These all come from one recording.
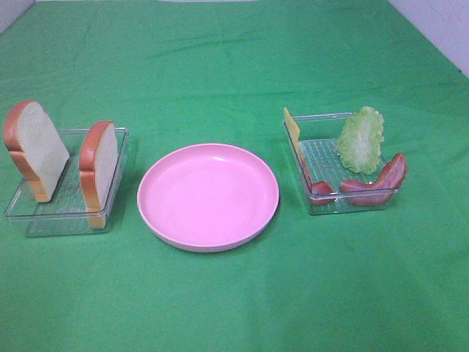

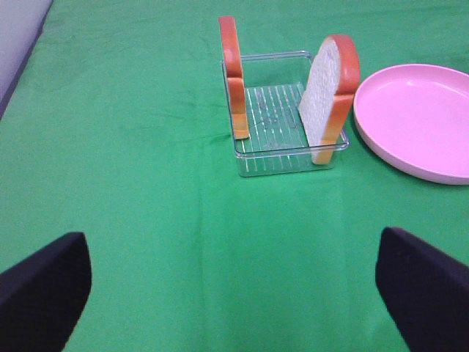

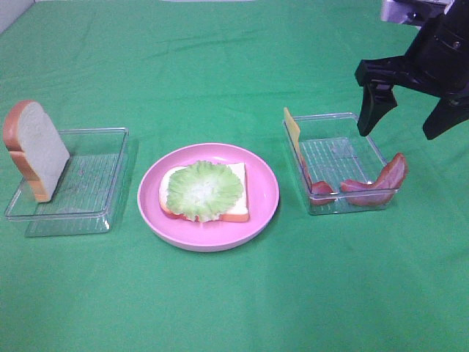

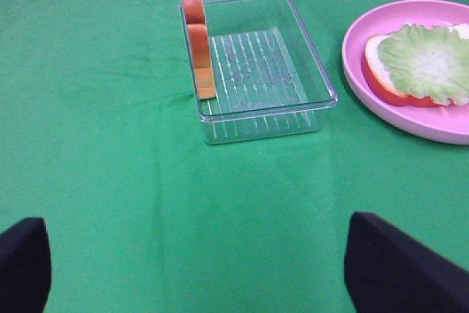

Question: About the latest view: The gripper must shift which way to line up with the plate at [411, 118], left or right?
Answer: I'm going with right.

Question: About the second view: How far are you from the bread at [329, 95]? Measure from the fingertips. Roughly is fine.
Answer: Distance is 31 cm.

